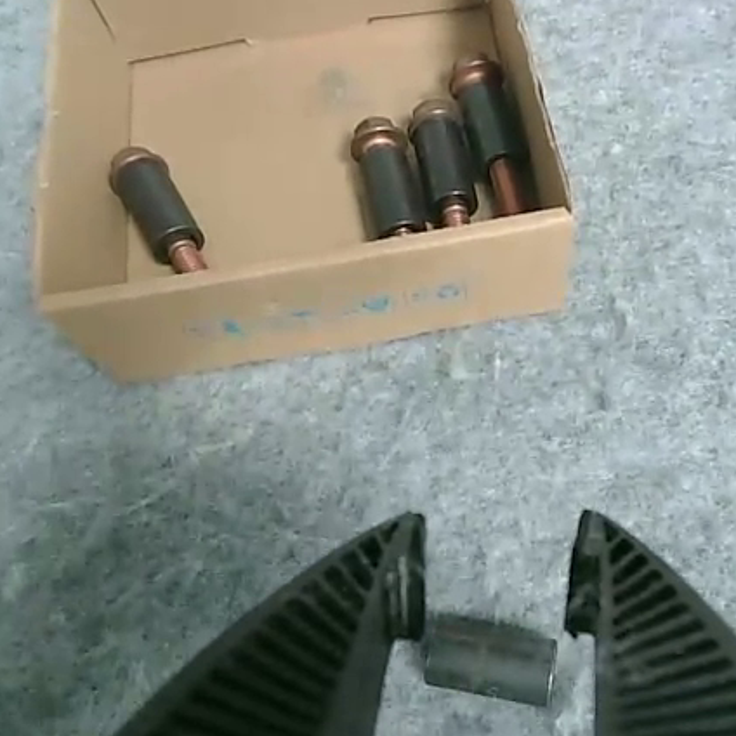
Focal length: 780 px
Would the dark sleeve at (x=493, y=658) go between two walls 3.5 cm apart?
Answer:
yep
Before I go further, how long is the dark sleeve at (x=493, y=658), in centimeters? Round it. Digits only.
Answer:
4
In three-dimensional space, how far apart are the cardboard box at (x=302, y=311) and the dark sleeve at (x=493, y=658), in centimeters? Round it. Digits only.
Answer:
11
